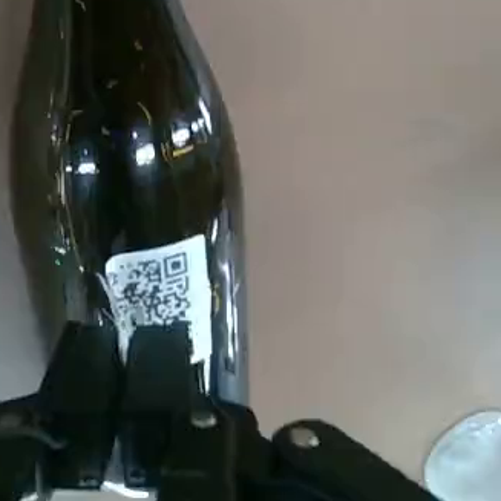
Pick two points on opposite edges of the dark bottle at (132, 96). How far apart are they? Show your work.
Physical size: about 6.9 cm
Opposite edges: (18, 100), (220, 94)
Size in pixels = sqrt((220 - 18)^2 + (100 - 94)^2) = 202 px
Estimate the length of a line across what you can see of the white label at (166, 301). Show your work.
Physical size: about 3.4 cm
Opposite edges: (112, 308), (211, 297)
Size in pixels = sqrt((211 - 112)^2 + (308 - 297)^2) = 100 px
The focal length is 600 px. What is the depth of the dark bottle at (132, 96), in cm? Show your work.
Distance = focal length * physical size / size in pixels = 600 * 6.9 / 202 = 20.5 cm
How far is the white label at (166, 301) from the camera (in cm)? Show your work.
Distance = focal length * physical size / size in pixels = 600 * 3.4 / 100 = 20.4 cm
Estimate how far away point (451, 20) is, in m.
0.297
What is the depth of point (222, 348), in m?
0.219
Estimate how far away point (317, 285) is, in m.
0.341
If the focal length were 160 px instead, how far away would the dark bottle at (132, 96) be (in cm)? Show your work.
Distance = focal length * physical size / size in pixels = 160 * 6.9 / 202 = 5.5 cm
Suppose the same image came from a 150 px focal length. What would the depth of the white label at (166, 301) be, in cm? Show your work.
Distance = focal length * physical size / size in pixels = 150 * 3.4 / 100 = 5.1 cm
